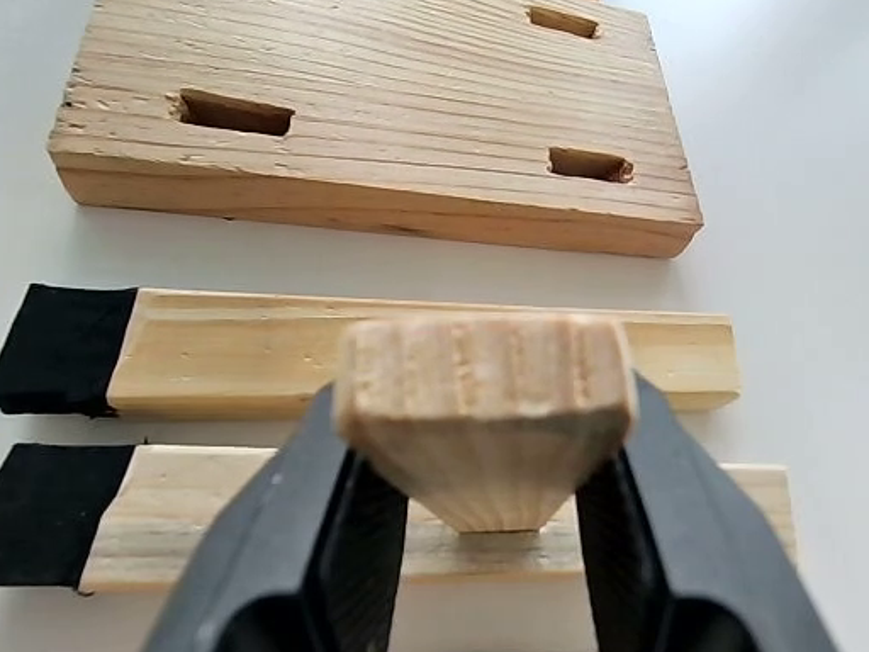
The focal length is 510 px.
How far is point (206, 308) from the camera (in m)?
0.149
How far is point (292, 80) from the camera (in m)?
0.183
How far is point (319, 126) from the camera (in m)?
0.179
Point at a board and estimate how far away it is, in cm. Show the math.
Pixel: (374, 90)
Endpoints: (80, 49), (668, 105)
Size in the image = √((668 - 80)² + (105 - 49)²) = 591 px
True size ≈ 22.3 cm
Depth = focal length · true size / size in the image = 510 · 22.3 / 591 = 19.2 cm
